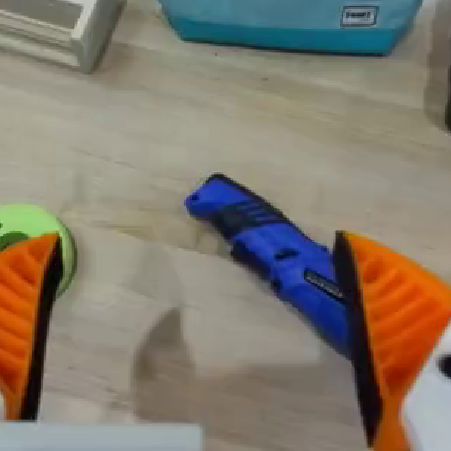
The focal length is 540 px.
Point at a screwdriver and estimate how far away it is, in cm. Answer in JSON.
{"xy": [271, 246], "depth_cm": 41.6}
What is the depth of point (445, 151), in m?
0.484
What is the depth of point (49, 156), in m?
0.479
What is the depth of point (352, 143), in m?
0.486
